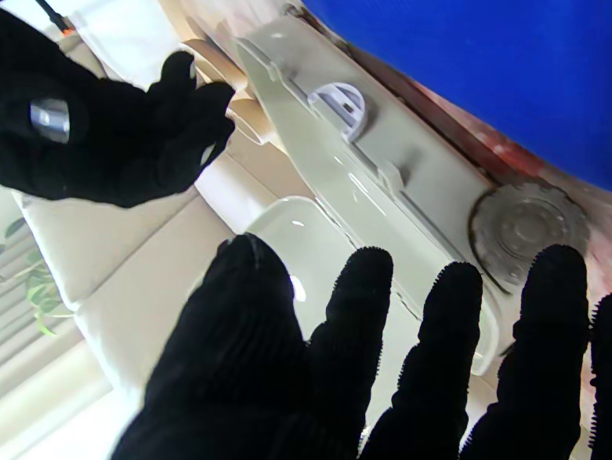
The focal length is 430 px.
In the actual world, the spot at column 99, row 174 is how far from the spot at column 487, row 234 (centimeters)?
19.5cm

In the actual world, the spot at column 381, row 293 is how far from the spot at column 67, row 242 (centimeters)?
62.8cm

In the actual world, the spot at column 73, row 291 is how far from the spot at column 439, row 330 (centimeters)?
59.7cm

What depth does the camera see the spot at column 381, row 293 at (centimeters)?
12.7cm

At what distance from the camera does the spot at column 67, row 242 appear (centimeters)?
64.8cm

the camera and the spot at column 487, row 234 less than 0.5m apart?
yes

